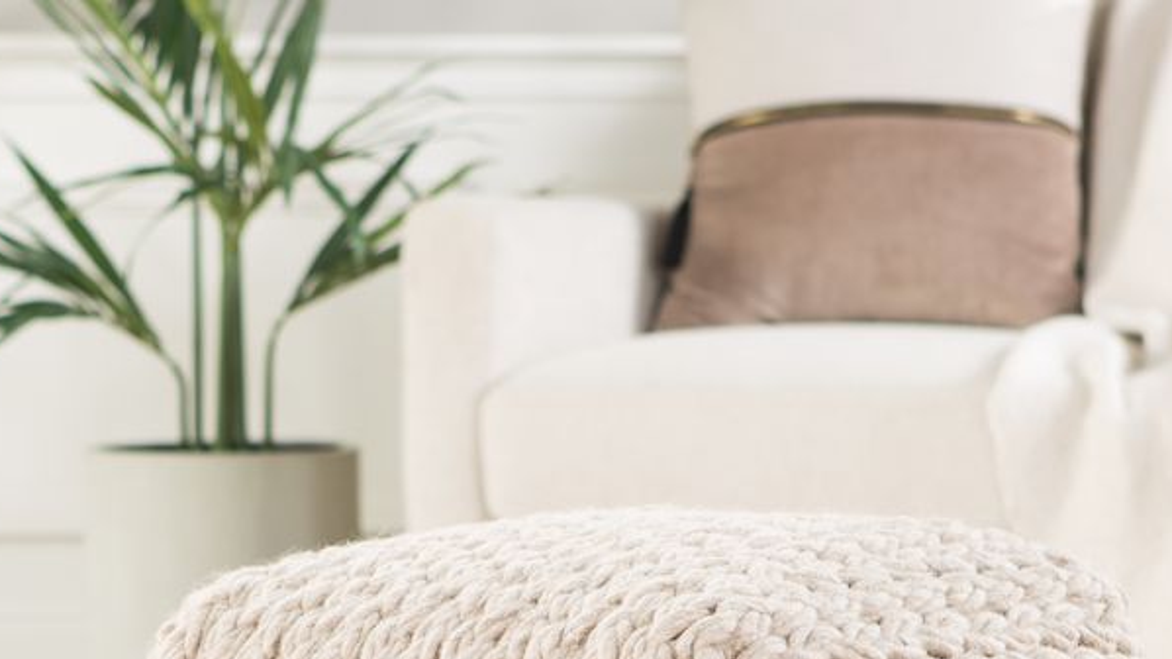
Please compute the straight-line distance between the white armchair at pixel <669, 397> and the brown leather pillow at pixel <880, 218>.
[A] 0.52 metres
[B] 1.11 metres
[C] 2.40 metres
A
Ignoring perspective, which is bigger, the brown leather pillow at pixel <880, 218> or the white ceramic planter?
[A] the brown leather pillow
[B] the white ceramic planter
A
